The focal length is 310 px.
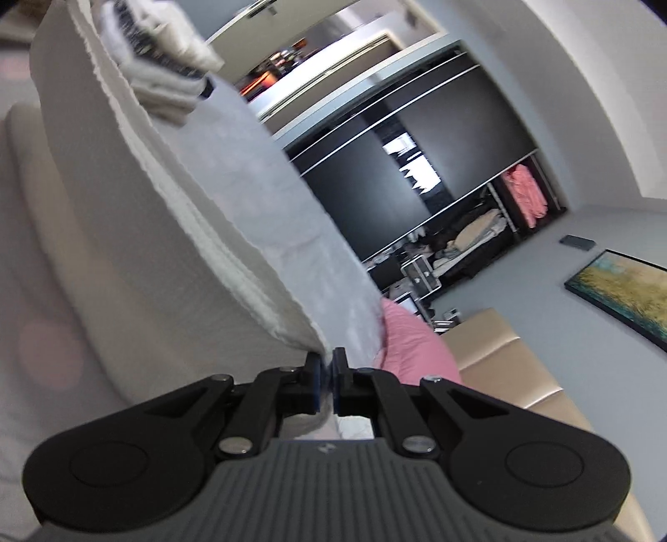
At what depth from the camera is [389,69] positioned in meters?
2.19

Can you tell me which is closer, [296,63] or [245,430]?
[245,430]

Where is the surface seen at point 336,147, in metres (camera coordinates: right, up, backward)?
(0.069, 1.146, -2.511)

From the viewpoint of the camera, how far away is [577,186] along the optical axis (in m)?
2.02

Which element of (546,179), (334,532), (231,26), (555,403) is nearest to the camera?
(334,532)

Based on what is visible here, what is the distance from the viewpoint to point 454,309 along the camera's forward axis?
220.5 centimetres

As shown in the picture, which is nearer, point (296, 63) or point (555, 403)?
point (555, 403)

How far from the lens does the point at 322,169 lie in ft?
8.43

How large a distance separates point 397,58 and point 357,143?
2.938ft

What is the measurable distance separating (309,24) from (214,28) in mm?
946

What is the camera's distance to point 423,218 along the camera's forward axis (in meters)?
2.50

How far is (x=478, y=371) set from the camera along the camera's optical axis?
4.124 feet

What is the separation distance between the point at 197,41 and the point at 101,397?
754mm

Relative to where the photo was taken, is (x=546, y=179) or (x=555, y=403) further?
(x=546, y=179)

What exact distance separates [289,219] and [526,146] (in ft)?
7.80

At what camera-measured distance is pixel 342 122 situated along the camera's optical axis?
246.6 centimetres

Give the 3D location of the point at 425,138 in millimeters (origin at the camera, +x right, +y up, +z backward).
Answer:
(806, 1196, -2336)

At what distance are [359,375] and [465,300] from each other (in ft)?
7.92

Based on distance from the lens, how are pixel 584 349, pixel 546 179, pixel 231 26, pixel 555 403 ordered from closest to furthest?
pixel 555 403
pixel 584 349
pixel 231 26
pixel 546 179

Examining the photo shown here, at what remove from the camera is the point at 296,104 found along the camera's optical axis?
3.69 m

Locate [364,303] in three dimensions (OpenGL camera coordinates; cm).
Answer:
(15.1, -9.2, -130.9)

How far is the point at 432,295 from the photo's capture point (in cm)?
270.3

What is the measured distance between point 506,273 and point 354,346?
71.61 inches
